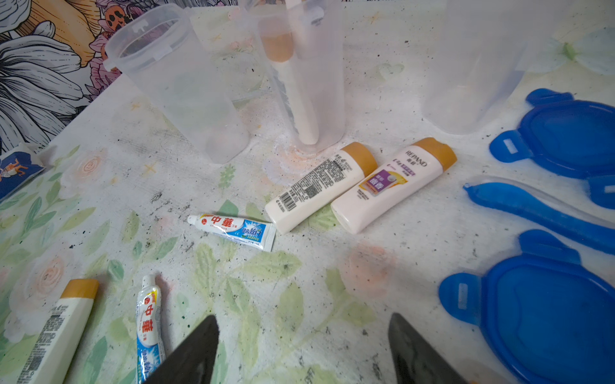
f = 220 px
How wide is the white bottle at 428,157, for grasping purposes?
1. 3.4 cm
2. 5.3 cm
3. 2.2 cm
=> 1. 3.4 cm
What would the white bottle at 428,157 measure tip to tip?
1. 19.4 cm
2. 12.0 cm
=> 2. 12.0 cm
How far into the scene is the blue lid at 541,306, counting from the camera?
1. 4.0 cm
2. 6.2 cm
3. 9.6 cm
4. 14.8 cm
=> 4. 14.8 cm
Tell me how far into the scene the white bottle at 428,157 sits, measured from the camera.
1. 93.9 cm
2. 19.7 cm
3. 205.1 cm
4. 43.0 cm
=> 2. 19.7 cm
